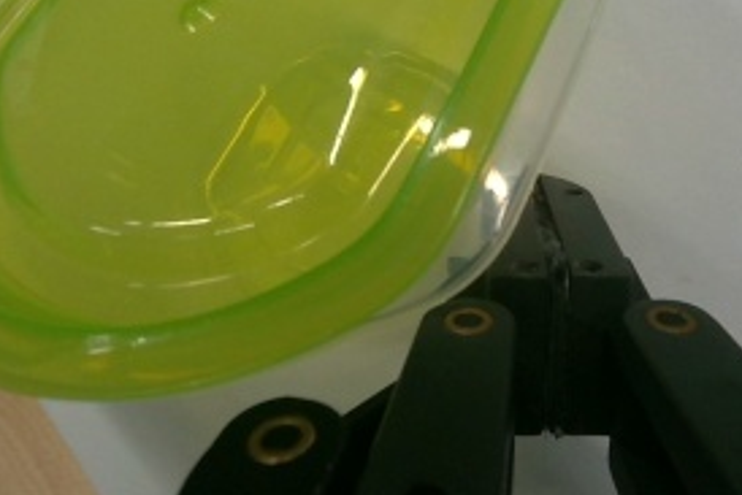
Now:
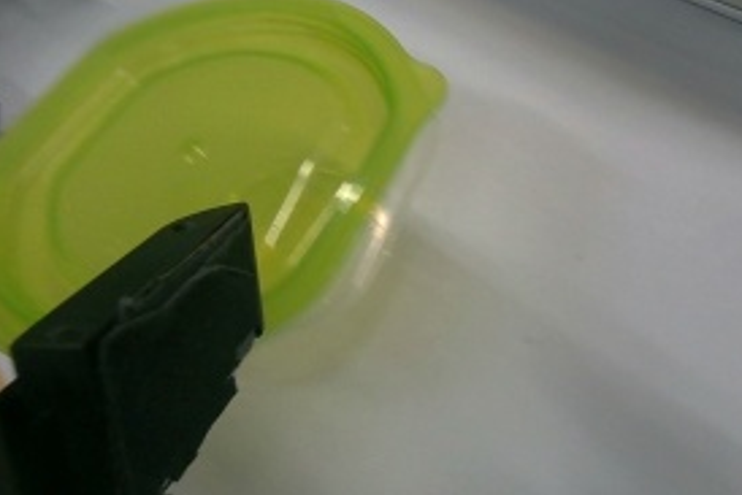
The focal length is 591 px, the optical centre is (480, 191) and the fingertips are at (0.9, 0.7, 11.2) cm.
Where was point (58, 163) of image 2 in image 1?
[1, 40]
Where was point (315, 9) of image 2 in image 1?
out of view
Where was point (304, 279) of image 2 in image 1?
[397, 232]
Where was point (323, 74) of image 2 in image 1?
out of view
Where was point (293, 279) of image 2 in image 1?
[382, 228]
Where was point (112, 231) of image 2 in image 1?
[96, 143]
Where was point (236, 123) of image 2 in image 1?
out of view
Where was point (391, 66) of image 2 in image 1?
out of view
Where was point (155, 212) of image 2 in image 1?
[150, 111]
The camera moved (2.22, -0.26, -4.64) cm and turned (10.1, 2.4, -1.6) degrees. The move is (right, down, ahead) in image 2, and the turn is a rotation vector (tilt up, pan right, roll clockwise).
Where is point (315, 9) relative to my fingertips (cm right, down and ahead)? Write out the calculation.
Match in image 1: out of view, so can't triangulate
Estimated depth ≈ 15.4 cm
Right of the camera = (x - centre x) · depth / focal length = (315 - 480) · 15.4 / 591 = -4.3 cm
Down from the camera = (y - centre y) · depth / focal length = (9 - 191) · 15.4 / 591 = -4.7 cm
Offset = (right, down, depth) - fingertips = (-4.3, -4.7, 15.4) - (0.9, 0.7, 11.2) = (-5.2, -5.4, 4.2) cm
Is that point where the fingertips would close? no
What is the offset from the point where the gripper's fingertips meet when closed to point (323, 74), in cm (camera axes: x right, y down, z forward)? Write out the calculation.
Match in image 1: out of view, so can't triangulate
Estimated depth ≈ 14.7 cm
Right of the camera = (x - centre x) · depth / focal length = (323 - 480) · 14.7 / 591 = -3.9 cm
Down from the camera = (y - centre y) · depth / focal length = (74 - 191) · 14.7 / 591 = -2.9 cm
Offset = (right, down, depth) - fingertips = (-3.9, -2.9, 14.7) - (0.9, 0.7, 11.2) = (-4.8, -3.6, 3.5) cm
Is that point where the fingertips would close? no
